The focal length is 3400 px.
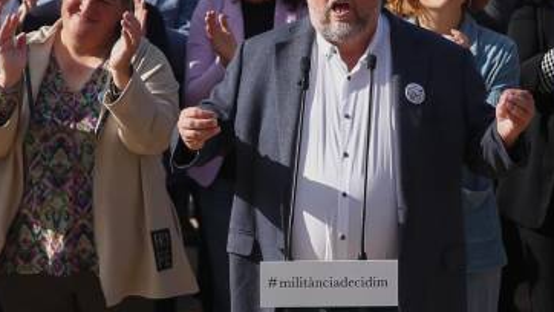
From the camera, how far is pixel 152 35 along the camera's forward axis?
42.8 feet

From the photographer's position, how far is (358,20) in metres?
10.4

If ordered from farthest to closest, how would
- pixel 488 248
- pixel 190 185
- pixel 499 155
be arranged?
pixel 190 185 → pixel 488 248 → pixel 499 155

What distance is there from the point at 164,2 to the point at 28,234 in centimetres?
326

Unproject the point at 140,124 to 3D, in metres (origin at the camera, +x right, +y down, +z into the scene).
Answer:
(-0.47, -0.11, 11.75)

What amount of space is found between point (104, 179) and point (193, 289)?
606mm

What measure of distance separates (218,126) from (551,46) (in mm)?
3548

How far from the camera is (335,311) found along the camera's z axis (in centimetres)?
1030

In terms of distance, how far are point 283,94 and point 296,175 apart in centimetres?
28

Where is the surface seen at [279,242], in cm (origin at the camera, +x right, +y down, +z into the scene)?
(1, 26, 1030)

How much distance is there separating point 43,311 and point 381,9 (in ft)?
6.21

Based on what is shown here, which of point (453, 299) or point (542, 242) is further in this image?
point (542, 242)

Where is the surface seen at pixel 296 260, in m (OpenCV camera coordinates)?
(0.06, 0.31, 10.17)

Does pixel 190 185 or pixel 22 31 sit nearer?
pixel 22 31

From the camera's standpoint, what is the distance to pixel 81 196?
1211 centimetres

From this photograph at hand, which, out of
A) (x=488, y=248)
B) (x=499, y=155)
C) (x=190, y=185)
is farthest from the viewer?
(x=190, y=185)

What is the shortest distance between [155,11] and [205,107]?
2648 millimetres

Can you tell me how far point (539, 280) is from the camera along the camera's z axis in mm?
13516

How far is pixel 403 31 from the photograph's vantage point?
10655 millimetres

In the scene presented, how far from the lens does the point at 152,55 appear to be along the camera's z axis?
12.2m

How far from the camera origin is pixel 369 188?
1028 centimetres

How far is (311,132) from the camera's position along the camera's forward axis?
10.4 metres

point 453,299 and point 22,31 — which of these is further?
point 22,31
